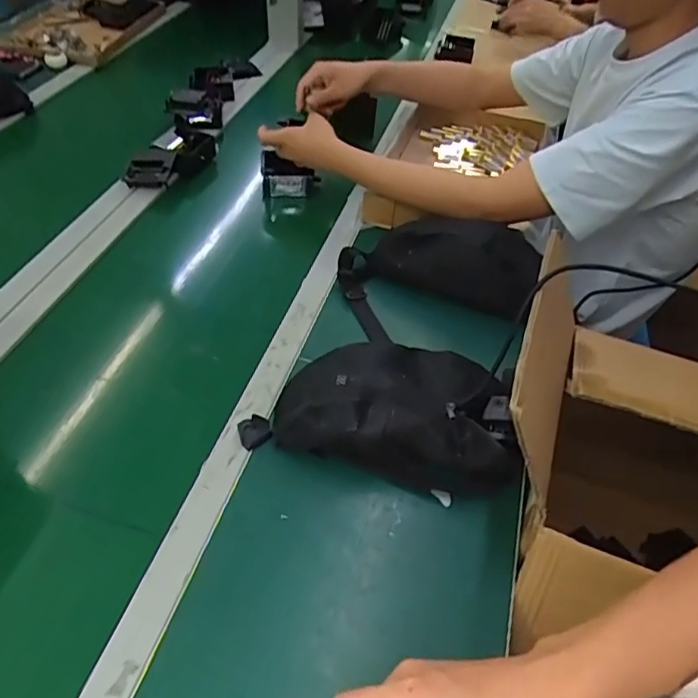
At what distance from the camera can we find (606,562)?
527 millimetres

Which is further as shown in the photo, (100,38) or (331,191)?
(100,38)

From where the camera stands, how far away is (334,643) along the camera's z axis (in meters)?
0.52

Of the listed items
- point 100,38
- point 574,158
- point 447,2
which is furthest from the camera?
point 447,2

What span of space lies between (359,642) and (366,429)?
197 mm

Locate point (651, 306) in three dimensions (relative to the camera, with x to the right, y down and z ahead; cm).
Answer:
(51.2, -7.1, 96.6)

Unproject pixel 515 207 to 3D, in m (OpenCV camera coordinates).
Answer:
(0.246, -0.208, 0.841)

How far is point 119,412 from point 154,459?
8.1 centimetres

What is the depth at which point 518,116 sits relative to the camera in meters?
1.13

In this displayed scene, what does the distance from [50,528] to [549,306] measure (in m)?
0.70

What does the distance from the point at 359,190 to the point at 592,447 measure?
0.54 metres

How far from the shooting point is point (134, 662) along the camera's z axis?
1.616ft

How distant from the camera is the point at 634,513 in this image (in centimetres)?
92.8

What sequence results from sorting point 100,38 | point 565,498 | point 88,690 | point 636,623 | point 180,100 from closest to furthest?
1. point 636,623
2. point 88,690
3. point 565,498
4. point 180,100
5. point 100,38

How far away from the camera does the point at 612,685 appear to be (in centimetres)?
31.0

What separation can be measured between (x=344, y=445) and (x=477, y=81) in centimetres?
82.7

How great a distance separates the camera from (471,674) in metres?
0.32

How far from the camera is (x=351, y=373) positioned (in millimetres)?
626

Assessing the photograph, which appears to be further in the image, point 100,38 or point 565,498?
point 100,38

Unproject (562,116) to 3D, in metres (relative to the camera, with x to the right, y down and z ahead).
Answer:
(0.402, -0.437, 1.073)

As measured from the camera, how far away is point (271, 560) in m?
0.56

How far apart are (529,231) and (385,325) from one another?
0.28 m

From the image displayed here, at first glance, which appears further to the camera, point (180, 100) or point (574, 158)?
point (180, 100)
